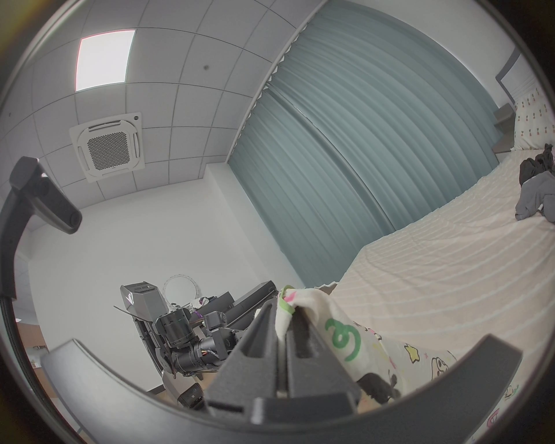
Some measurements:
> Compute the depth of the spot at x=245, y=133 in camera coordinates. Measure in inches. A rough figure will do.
Roughly 91 inches
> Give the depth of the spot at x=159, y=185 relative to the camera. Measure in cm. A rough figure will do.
Roughly 228 centimeters
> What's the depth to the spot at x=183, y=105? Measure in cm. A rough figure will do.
Roughly 139 centimeters
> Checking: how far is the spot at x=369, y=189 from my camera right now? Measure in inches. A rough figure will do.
Roughly 53 inches
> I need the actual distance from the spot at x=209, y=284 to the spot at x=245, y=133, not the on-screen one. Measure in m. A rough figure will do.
Roughly 2.53 meters
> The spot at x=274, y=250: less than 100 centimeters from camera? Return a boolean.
False
